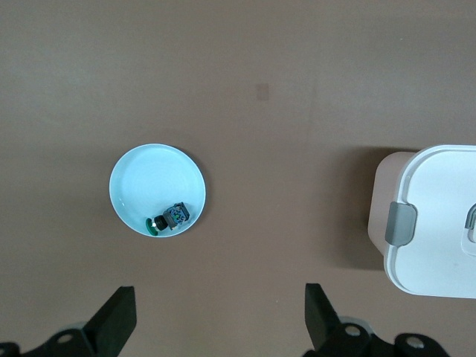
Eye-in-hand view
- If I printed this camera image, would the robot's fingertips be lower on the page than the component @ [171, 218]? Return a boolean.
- True.
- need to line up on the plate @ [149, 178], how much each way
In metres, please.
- 0.169 meters to the left and 0.033 meters up.
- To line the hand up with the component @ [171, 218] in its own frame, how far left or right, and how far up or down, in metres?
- 0.121 meters to the left and 0.041 meters down.
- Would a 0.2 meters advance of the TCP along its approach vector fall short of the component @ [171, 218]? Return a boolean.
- True
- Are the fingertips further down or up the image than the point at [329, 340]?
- Up.
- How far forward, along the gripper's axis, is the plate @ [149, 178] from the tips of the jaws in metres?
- About 0.403 meters.
